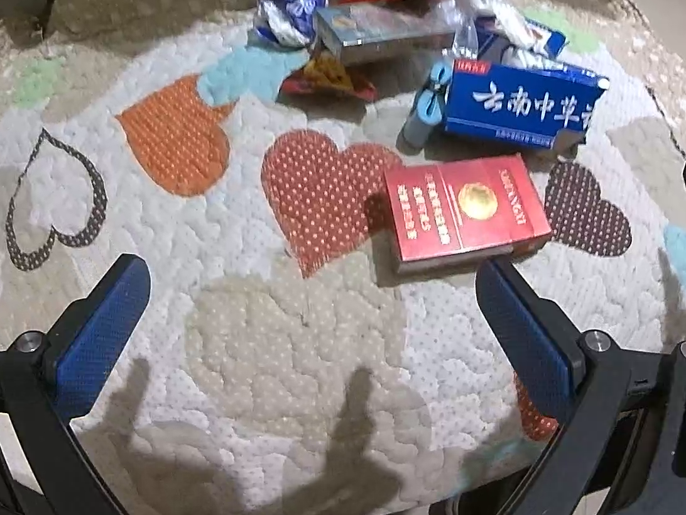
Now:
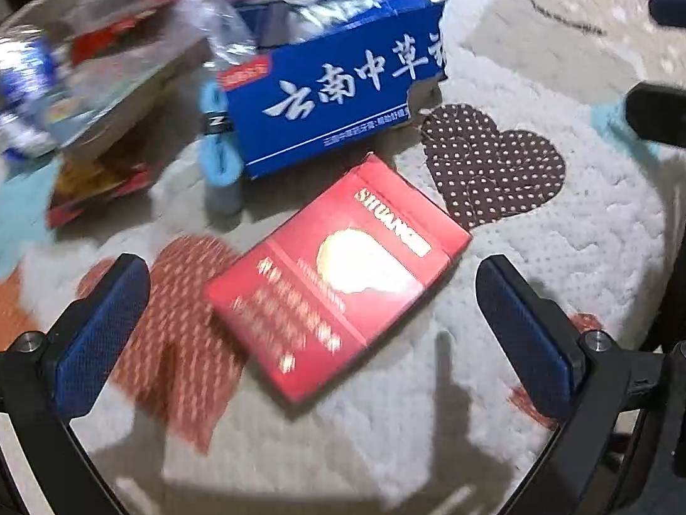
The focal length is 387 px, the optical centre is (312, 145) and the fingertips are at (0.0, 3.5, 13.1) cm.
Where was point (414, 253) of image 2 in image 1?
[516, 221]
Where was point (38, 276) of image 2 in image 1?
[247, 116]
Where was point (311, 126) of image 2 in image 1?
[493, 118]
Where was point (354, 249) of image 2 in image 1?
[483, 198]
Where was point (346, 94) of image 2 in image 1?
[522, 111]
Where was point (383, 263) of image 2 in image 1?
[496, 216]
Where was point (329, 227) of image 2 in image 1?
[474, 178]
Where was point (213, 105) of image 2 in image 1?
[437, 77]
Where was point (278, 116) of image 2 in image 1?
[479, 102]
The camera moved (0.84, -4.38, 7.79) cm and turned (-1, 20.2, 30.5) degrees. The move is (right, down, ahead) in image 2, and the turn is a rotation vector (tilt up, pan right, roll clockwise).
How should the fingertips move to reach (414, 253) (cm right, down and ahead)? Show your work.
Same point in image 1: (516, 221)
Lens distortion: too large to triangulate
Depth by eye ≈ 12.8 cm
Right of the camera ≈ 3.5 cm
Down from the camera ≈ 3.8 cm
From the fingertips = (right, down, depth) − fingertips = (3.5, 3.8, 12.8) − (0.0, 3.5, 13.1) = (3.5, 0.3, -0.3) cm
Between the fingers? maybe
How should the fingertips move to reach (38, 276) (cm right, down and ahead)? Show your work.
Same point in image 1: (247, 116)
Lens distortion: too large to triangulate
Depth by eye ≈ 15.7 cm
Right of the camera ≈ -14.5 cm
Down from the camera ≈ 6.9 cm
From the fingertips = (right, down, depth) − fingertips = (-14.5, 6.9, 15.7) − (0.0, 3.5, 13.1) = (-14.5, 3.4, 2.6) cm
Between the fingers? no
